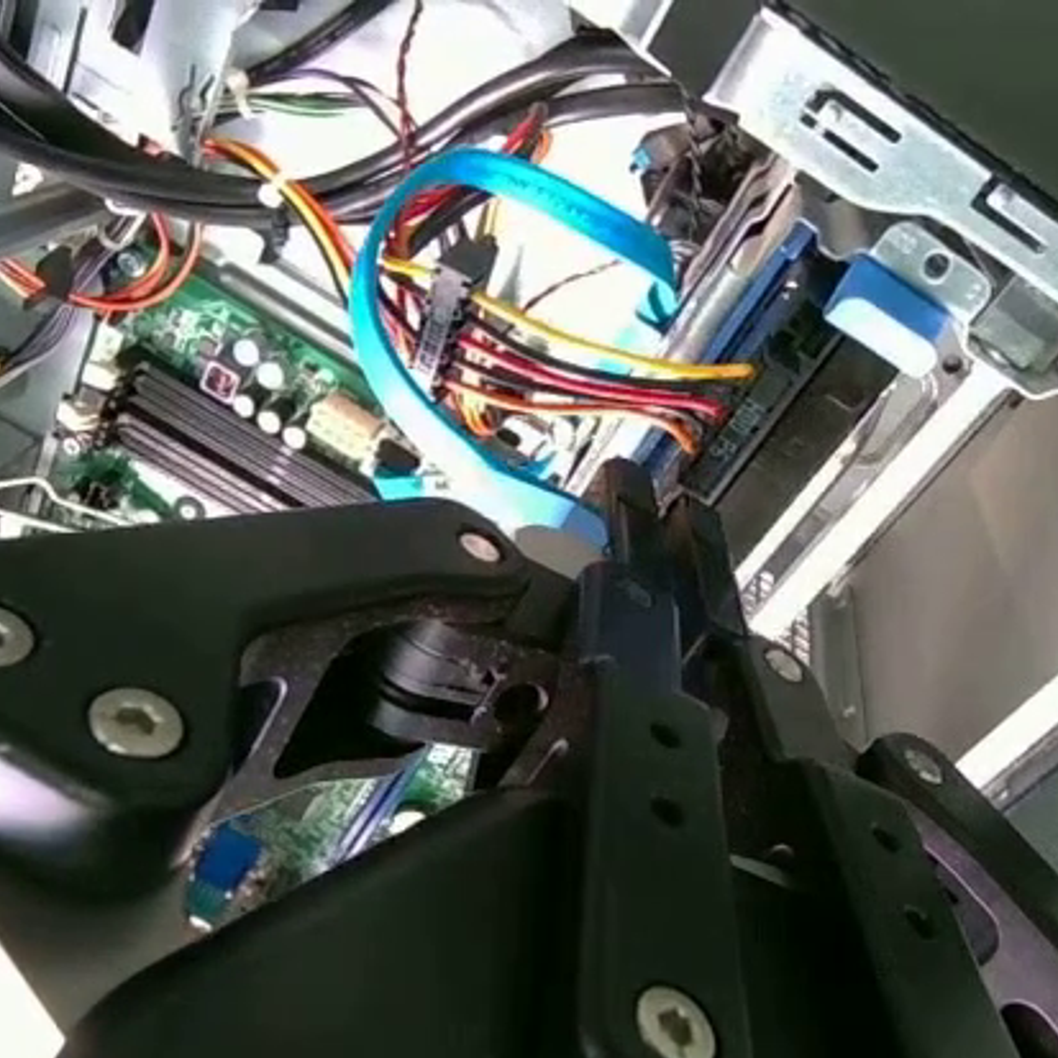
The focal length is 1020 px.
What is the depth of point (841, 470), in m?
0.168
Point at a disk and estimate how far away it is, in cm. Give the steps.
Location: (897, 288)
Opposite edges: (876, 355), (919, 292)
Apparent span = sqrt((919 - 876)**2 + (355 - 292)**2) = 76 px
Real span ~ 1.1 cm
Distance = focal length * real span / apparent span = 1020 * 1.1 / 76 = 14.8 cm
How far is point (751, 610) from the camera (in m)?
0.185
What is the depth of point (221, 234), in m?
0.309
